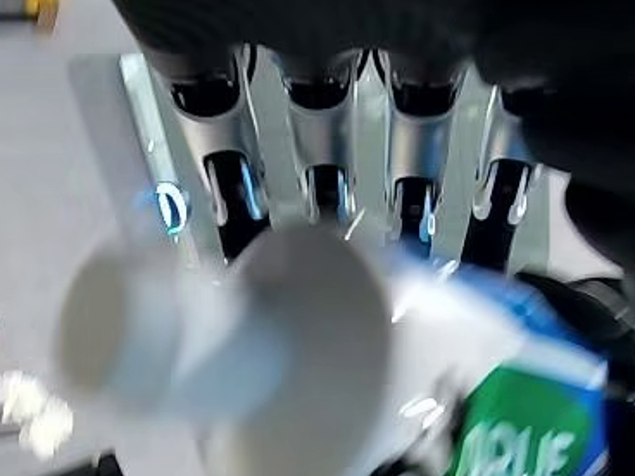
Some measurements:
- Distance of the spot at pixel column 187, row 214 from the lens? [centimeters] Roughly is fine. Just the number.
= 64
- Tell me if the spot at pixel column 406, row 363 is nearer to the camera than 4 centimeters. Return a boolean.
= False
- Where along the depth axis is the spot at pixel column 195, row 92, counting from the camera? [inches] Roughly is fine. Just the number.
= 5
